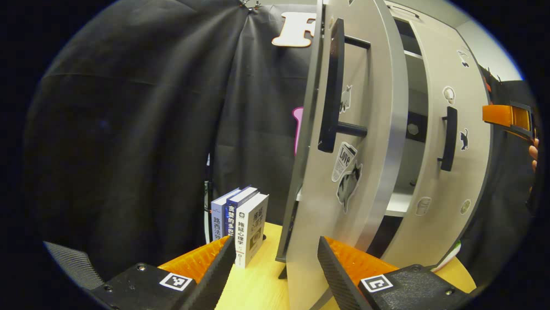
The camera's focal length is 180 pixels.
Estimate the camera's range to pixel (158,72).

39.9 cm

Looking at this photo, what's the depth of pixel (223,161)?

73.1 cm

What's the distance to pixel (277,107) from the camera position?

72.2 cm

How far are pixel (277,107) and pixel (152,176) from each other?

56.3 cm

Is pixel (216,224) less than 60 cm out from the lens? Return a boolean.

true

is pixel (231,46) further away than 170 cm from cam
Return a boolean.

false

